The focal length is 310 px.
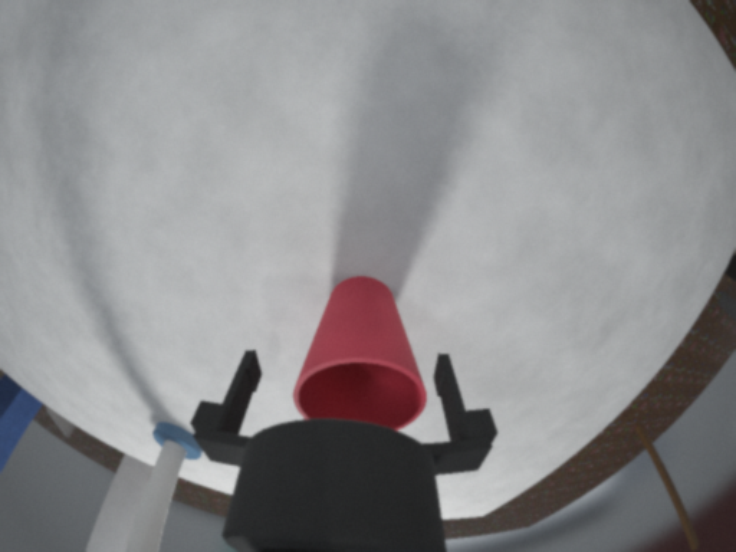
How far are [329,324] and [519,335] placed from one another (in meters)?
0.197

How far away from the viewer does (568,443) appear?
41.4 centimetres

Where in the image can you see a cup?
(361, 338)

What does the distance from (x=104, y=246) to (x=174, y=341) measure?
125 mm

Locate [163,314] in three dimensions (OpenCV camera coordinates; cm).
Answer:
(-20.6, 3.8, 25.9)

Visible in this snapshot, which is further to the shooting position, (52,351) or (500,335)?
(52,351)

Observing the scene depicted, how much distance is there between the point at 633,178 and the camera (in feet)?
0.625

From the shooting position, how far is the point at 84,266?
23.0 centimetres

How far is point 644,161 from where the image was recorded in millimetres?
181

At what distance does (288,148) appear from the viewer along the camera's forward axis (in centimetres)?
18.9

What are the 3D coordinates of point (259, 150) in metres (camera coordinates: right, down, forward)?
(-0.074, -0.086, 0.189)

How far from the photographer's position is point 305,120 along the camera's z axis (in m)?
0.180

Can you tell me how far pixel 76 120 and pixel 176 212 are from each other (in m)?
0.147

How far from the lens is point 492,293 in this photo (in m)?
0.248

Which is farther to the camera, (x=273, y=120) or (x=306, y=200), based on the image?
(x=306, y=200)

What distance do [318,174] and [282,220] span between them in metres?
0.044

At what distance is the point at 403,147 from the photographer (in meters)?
0.190

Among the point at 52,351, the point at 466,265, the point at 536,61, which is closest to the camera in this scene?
the point at 536,61
